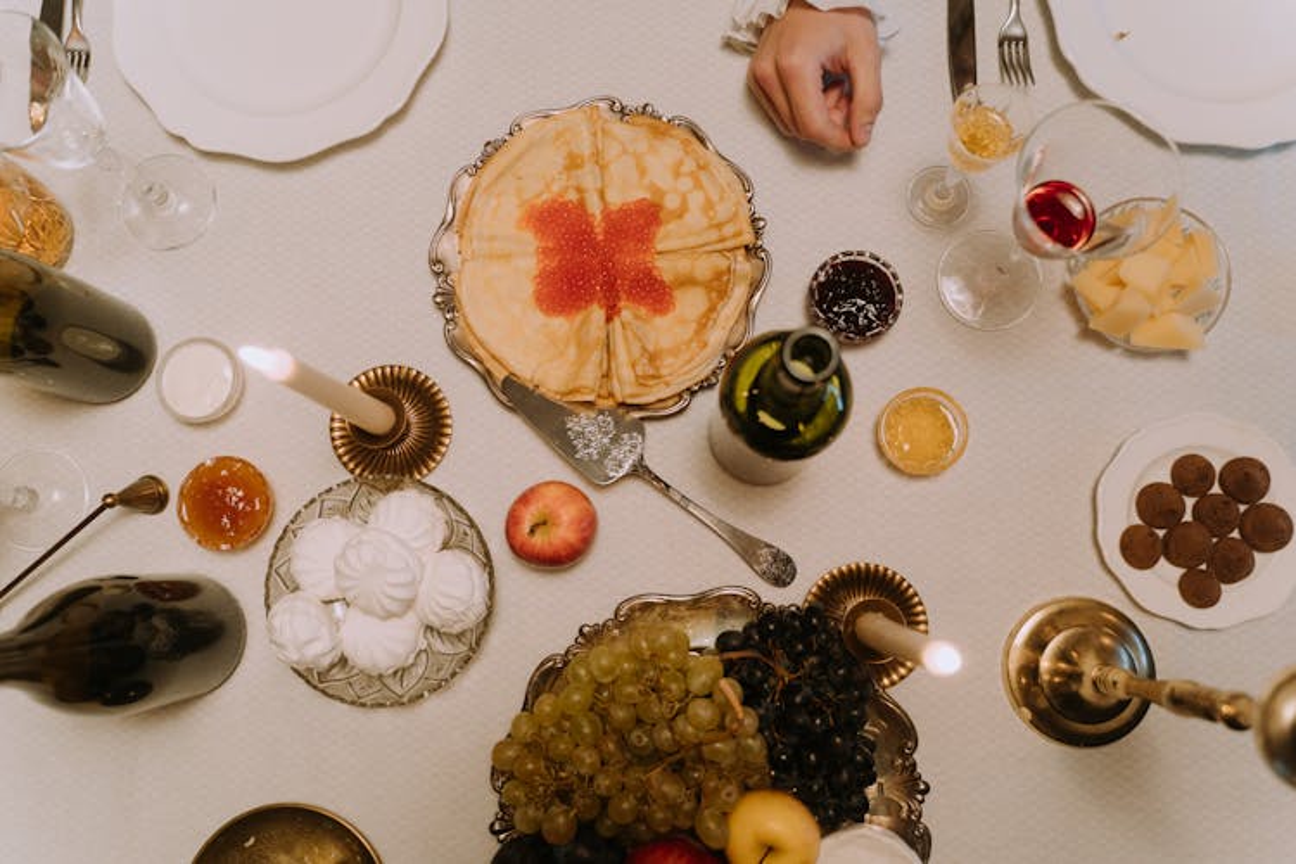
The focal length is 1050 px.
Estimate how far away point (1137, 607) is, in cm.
83.6
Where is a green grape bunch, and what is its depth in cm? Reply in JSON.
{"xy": [633, 743], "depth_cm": 68.5}
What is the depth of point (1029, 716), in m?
0.82
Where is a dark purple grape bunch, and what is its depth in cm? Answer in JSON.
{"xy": [807, 707], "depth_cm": 70.6}
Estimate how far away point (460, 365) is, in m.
0.86
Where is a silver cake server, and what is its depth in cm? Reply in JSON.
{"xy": [621, 458], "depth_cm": 83.2}
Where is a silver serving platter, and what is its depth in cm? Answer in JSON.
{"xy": [448, 253], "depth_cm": 86.1}
